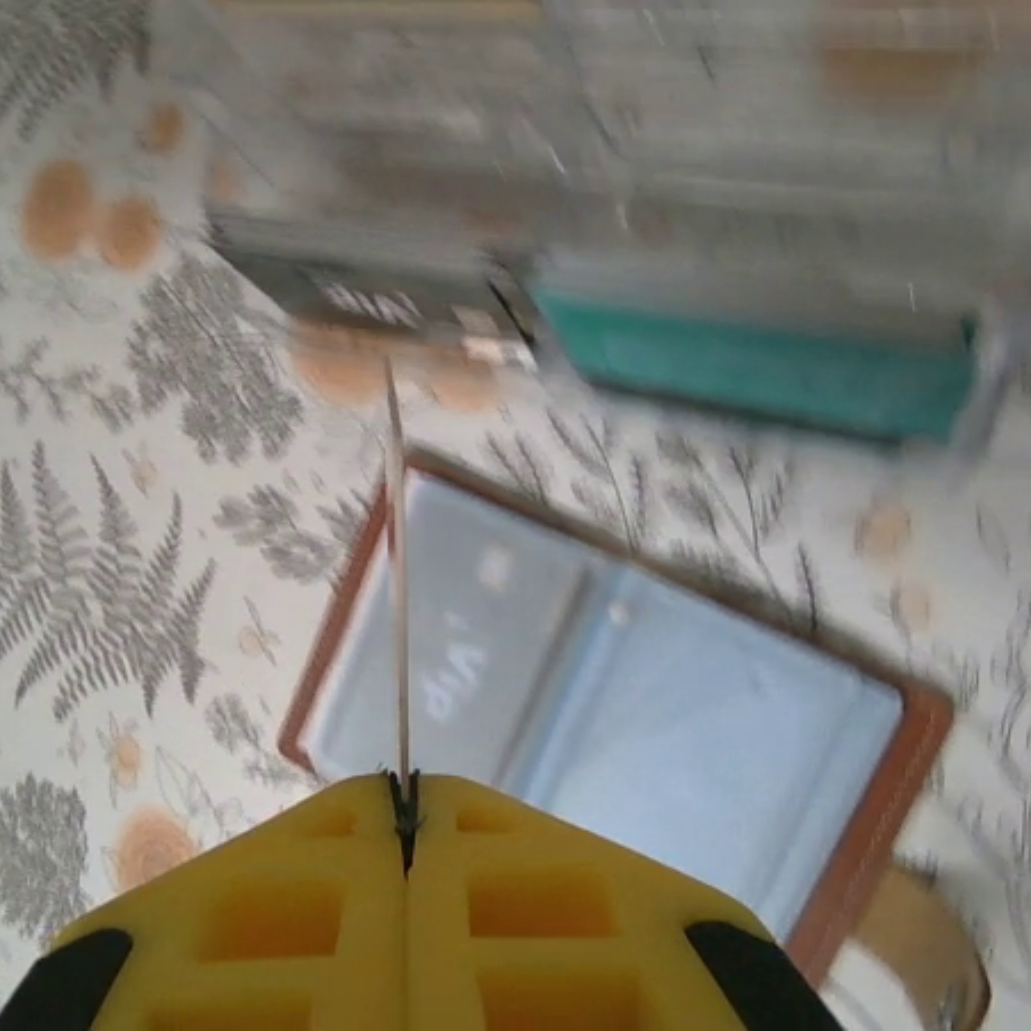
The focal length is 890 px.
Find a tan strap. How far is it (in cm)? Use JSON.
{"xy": [906, 929], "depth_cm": 20.4}
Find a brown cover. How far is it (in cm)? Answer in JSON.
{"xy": [851, 877], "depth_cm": 20.7}
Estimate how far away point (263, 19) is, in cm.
22.1
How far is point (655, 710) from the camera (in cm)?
22.5
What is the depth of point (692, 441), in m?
0.235
